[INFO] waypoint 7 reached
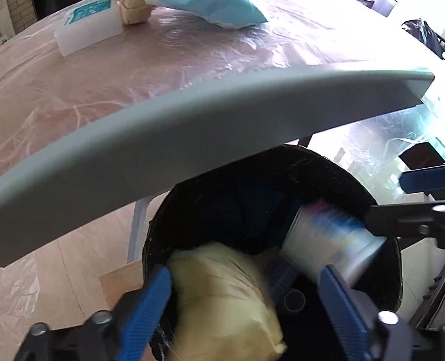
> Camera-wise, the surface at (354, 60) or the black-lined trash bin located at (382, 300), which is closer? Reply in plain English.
Depth-wise, of the surface at (354, 60) and the black-lined trash bin located at (382, 300), the nearer is the surface at (354, 60).
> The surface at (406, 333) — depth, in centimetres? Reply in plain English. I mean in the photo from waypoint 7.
The depth of the surface at (406, 333) is 4.9 centimeters.
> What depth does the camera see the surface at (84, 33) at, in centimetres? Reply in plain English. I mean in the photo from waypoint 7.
Relative to the camera, the surface at (84, 33) sits at a depth of 13.5 centimeters.
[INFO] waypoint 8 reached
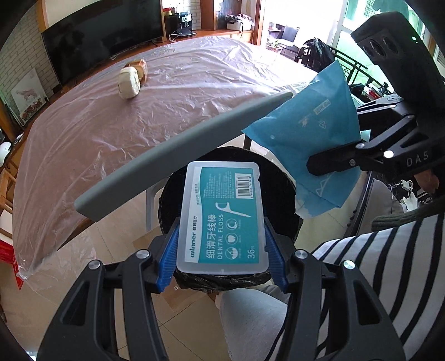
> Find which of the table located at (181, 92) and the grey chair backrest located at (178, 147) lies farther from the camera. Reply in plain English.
Measured from the camera, the farther of the table located at (181, 92) and the grey chair backrest located at (178, 147) is the table.
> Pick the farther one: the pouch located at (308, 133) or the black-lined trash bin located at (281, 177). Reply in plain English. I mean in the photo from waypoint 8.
Of the two, the pouch located at (308, 133) and the black-lined trash bin located at (281, 177), the farther is the black-lined trash bin.
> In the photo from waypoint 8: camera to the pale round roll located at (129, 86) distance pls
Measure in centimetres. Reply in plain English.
Along the camera's viewing axis, the pale round roll located at (129, 86) is 19.4 centimeters out.
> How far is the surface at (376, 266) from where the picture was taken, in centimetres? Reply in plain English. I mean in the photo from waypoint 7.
The camera is separated from the surface at (376, 266) by 18.9 centimeters.
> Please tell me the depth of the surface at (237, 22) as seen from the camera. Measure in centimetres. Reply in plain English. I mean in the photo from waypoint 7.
The surface at (237, 22) has a depth from the camera of 14.0 centimeters.
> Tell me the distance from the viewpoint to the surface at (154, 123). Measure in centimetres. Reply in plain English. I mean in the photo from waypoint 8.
The camera sees the surface at (154, 123) at a depth of 18.8 centimeters.
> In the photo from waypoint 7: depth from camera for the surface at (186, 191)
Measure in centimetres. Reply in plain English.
From the lens, the surface at (186, 191) is about 20.9 centimeters away.
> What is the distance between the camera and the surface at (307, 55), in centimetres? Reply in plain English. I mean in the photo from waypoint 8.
The camera is separated from the surface at (307, 55) by 128.5 centimeters.
